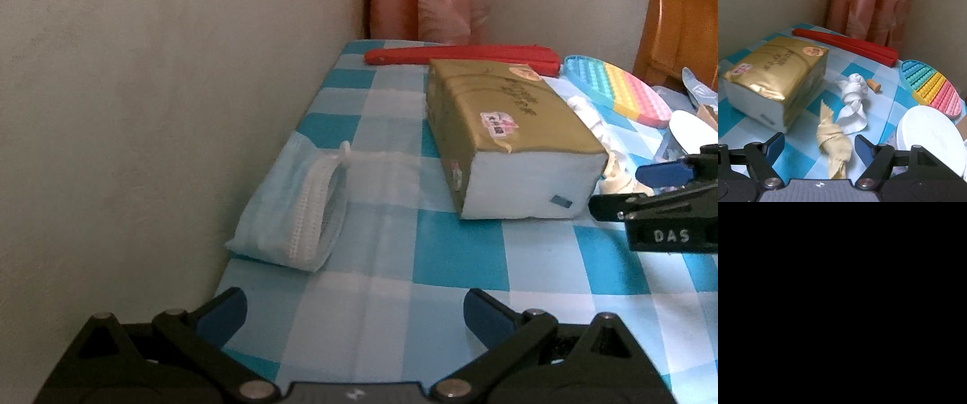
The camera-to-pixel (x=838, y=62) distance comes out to 31.8 centimeters.
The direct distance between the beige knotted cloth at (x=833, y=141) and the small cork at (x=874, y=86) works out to 14.4 centimeters.
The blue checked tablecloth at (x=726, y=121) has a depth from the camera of 16.4 centimeters.
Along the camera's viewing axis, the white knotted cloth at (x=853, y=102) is 21.1 centimeters out.
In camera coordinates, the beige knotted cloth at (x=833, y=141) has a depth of 16.5 centimeters.
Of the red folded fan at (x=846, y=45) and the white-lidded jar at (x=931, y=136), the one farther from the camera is the red folded fan.
